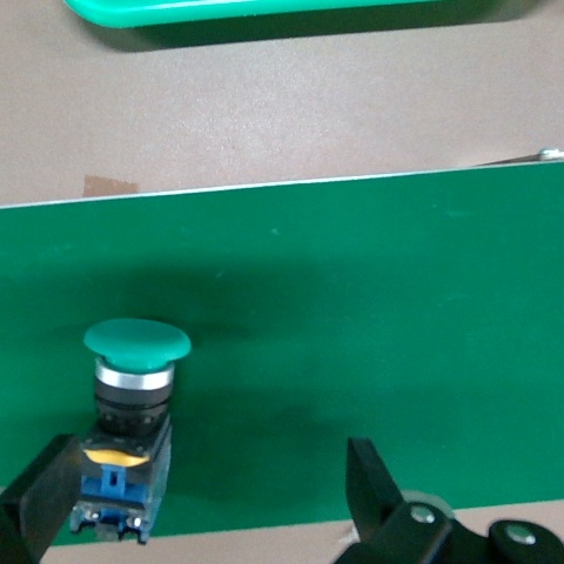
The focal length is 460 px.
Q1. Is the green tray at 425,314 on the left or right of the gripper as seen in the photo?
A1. Right

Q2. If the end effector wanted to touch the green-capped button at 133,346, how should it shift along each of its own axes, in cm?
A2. Left: 3.2cm / up: 3.6cm / forward: 1.0cm

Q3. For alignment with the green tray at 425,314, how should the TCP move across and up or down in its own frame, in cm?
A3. Right: 8.4cm / up: 4.4cm

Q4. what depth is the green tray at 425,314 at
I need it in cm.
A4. 18.6cm

